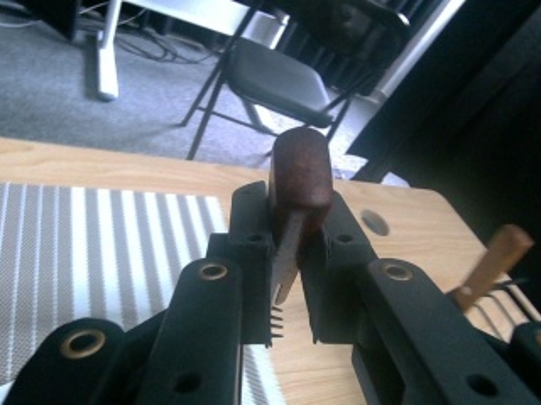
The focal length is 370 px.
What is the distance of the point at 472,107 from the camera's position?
4.982ft

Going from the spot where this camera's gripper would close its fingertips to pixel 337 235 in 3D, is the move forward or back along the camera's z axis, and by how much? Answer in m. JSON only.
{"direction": "back", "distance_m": 0.029}

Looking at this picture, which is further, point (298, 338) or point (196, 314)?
point (298, 338)

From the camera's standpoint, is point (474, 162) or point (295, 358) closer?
point (295, 358)

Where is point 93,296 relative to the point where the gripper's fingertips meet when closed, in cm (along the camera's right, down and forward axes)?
(-13.9, 6.6, 15.9)

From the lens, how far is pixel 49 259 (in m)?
0.27

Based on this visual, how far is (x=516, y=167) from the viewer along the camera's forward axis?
1378 millimetres

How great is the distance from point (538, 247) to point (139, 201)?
139.9 cm

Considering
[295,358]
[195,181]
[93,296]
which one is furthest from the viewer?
[195,181]

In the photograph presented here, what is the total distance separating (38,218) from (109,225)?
2.23 inches

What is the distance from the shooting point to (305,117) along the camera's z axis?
3.796 feet

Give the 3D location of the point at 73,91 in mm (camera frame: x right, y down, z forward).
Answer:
(-742, -417, 1325)

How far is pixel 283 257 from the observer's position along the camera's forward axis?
9.2 centimetres

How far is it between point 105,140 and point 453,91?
1.31m

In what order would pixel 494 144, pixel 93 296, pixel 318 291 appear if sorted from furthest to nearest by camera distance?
pixel 494 144 > pixel 93 296 > pixel 318 291

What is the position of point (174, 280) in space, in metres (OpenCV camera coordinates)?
(-0.084, 0.069, 0.315)

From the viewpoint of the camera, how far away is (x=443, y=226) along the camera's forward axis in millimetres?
637

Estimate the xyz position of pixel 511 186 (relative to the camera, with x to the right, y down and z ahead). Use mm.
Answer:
(873, -58, 1382)

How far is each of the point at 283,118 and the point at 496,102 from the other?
0.93 metres

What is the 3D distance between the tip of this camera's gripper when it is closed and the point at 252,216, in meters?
0.03

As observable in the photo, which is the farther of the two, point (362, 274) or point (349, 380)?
point (349, 380)

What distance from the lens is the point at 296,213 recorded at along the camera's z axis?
0.08 m

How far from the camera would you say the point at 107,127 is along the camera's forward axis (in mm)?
1276

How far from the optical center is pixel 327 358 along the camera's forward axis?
340mm

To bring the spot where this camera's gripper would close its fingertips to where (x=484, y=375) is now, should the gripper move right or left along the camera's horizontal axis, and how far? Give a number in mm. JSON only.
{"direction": "right", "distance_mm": 25}

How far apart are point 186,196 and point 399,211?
0.36m

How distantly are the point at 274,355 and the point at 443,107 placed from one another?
1488 mm
